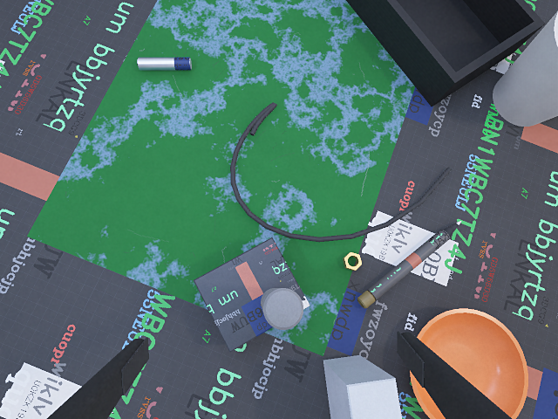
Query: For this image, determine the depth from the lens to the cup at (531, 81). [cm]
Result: 28.7
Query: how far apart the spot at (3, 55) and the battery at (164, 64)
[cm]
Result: 14.0
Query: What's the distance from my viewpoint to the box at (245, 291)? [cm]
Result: 25.5
